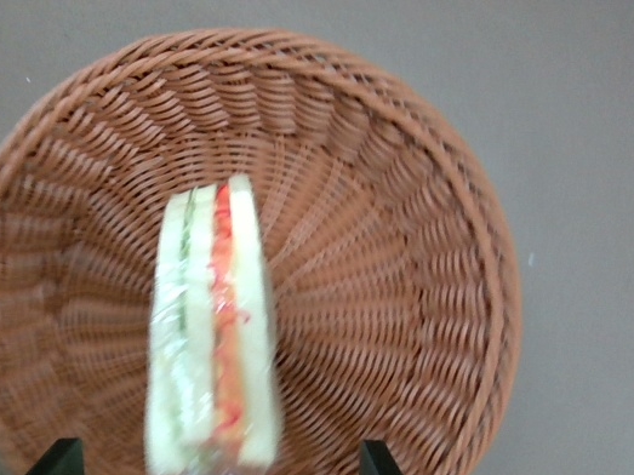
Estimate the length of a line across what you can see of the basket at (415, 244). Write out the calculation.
Physical size: about 28.8 cm
Edges: (3, 458), (466, 147)
Apparent size = sqrt((466 - 3)^2 + (458 - 147)^2) = 558 px
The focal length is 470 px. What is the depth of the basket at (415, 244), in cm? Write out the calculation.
Distance = focal length * physical size / apparent size = 470 * 28.8 / 558 = 24.3 cm
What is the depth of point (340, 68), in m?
0.216
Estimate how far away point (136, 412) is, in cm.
29.3
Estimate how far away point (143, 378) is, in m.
0.290
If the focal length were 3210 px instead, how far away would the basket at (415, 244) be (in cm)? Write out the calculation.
Distance = focal length * physical size / apparent size = 3210 * 28.8 / 558 = 165.7 cm
